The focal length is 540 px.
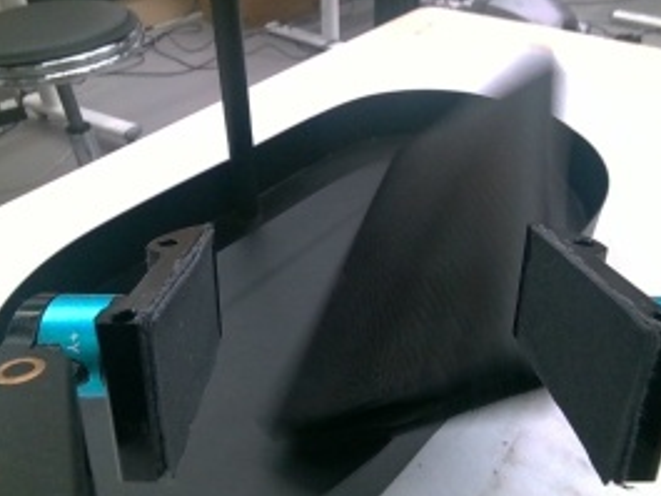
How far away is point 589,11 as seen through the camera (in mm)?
2468

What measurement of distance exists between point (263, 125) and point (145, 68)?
6.391 ft

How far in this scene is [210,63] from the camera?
2124 mm

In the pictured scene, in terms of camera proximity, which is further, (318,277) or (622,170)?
(622,170)

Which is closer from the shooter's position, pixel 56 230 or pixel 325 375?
pixel 325 375

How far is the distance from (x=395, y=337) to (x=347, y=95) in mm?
301

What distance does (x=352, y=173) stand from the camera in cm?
31.3

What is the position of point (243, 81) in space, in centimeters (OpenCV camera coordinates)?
(-3.8, -7.2, 23.6)

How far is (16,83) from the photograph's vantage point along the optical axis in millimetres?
848

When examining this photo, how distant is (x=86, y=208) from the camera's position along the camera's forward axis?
1.061ft

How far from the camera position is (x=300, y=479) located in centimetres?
17.2

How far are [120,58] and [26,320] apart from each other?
0.958 m

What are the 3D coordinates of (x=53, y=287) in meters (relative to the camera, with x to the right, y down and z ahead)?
(-0.111, 0.016, 0.214)

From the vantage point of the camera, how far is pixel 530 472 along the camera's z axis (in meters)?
0.174

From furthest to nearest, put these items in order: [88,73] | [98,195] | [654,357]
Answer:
[88,73] > [98,195] > [654,357]

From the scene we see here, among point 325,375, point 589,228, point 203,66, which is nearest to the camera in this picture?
point 325,375

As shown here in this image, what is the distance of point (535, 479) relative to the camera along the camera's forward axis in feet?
0.565

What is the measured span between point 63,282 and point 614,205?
268mm

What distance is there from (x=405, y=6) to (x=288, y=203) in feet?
3.666

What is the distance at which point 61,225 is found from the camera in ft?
1.012

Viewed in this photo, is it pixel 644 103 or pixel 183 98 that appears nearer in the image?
pixel 644 103

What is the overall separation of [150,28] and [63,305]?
2.722m

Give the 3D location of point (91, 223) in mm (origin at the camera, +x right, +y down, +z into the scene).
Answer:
(-138, -14, 310)
